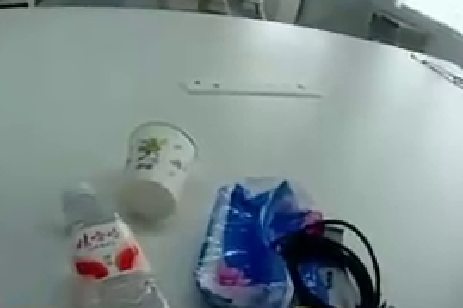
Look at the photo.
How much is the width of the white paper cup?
~0.056 m.
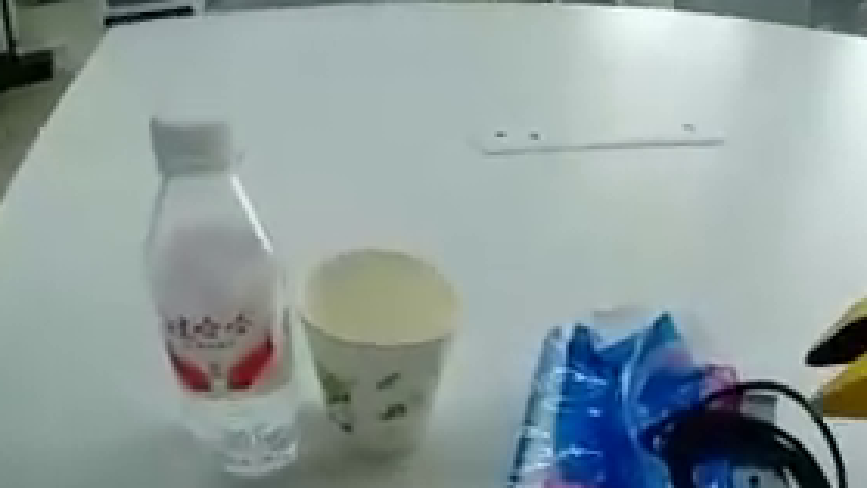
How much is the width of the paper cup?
~0.058 m.
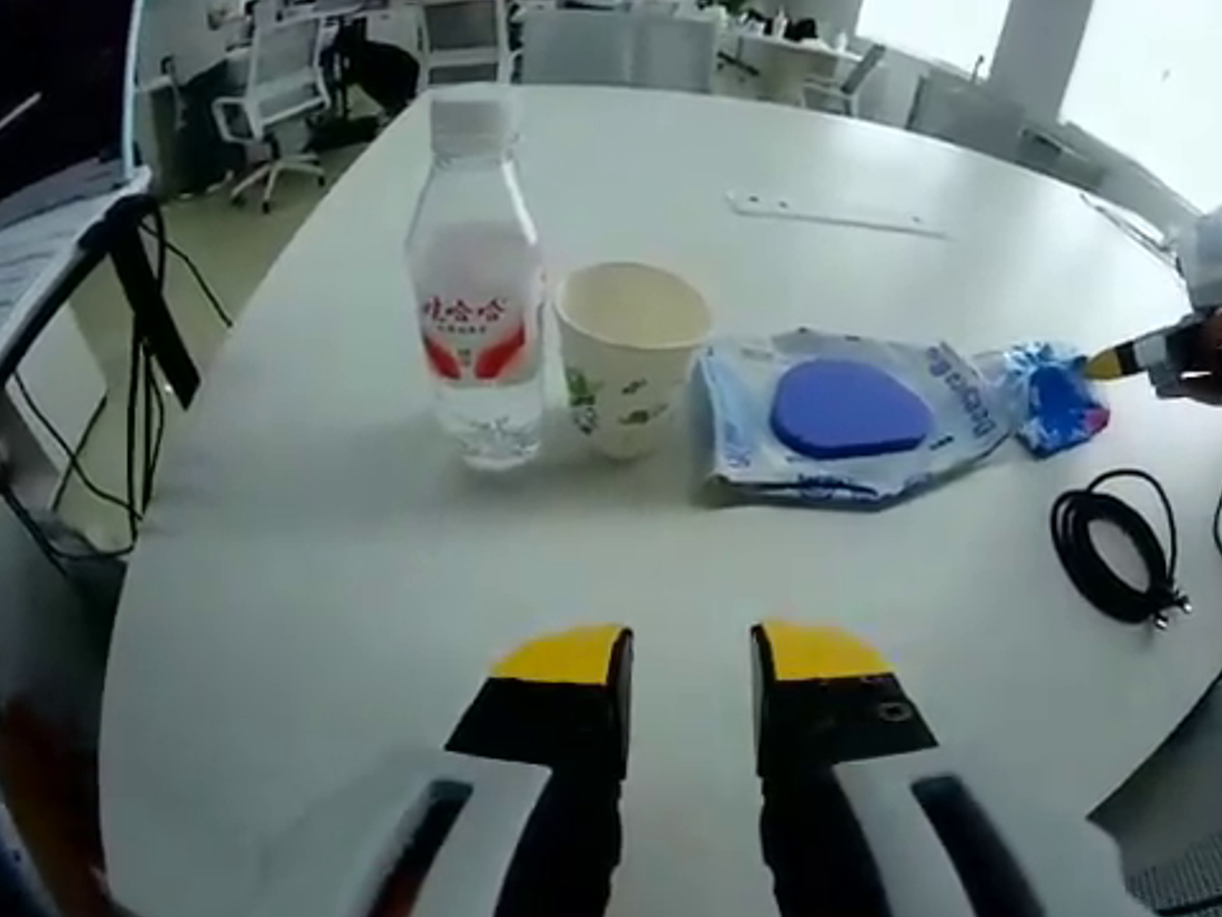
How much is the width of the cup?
~0.058 m.
